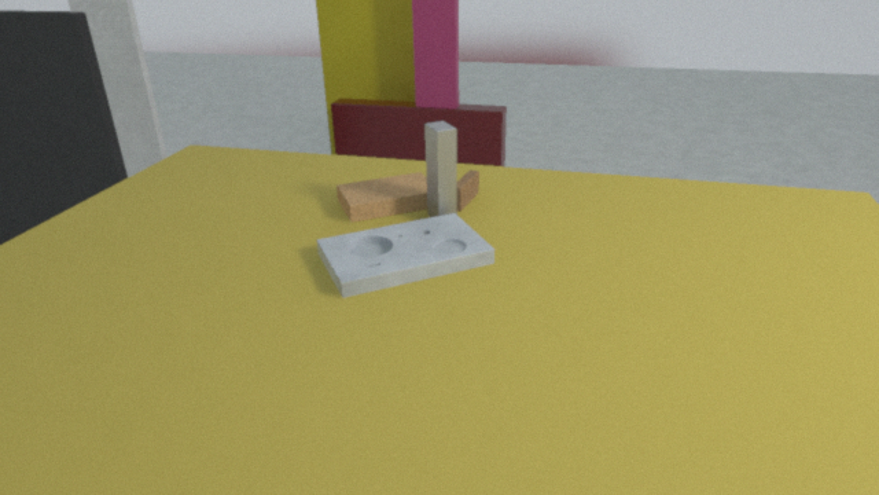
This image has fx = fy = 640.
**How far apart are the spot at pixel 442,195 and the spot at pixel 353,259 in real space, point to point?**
15.7cm

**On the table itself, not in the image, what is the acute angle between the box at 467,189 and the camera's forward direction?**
24 degrees

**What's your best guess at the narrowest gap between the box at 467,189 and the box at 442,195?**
0.8cm

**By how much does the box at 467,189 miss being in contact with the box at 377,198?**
1.7cm

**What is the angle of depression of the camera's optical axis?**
27 degrees

